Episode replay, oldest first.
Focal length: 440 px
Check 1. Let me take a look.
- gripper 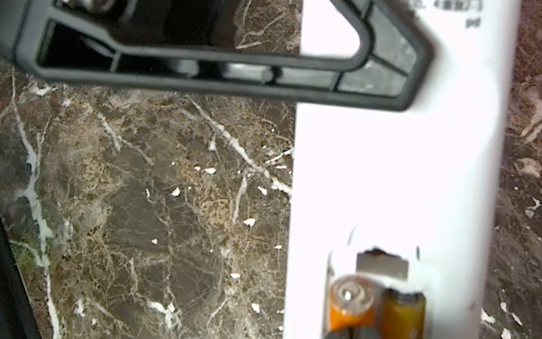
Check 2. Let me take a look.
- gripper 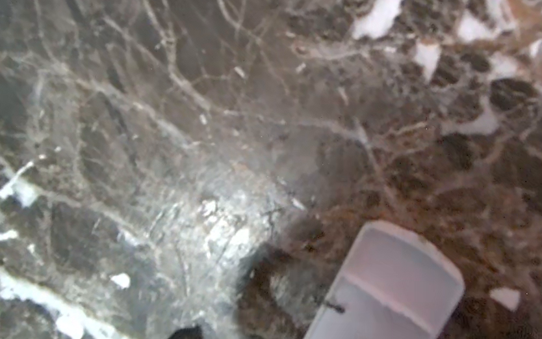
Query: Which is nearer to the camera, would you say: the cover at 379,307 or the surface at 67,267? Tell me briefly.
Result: The cover at 379,307 is nearer the lens.
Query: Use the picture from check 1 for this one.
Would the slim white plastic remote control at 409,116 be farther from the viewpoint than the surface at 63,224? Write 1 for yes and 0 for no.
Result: 0
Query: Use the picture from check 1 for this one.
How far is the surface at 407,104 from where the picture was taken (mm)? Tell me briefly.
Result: About 87 mm.
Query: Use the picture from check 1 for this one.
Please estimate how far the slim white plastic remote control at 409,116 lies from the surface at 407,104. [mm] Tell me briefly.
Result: roughly 5 mm
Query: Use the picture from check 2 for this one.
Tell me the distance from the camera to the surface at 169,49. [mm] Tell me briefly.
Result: Roughly 108 mm from the viewpoint.
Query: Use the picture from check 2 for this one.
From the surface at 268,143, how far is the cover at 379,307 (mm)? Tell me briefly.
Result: 43 mm or so.
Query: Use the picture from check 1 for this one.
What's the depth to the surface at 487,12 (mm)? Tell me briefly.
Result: Depth: 81 mm.
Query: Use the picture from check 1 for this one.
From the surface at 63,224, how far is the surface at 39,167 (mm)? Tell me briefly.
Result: Roughly 63 mm in a straight line.
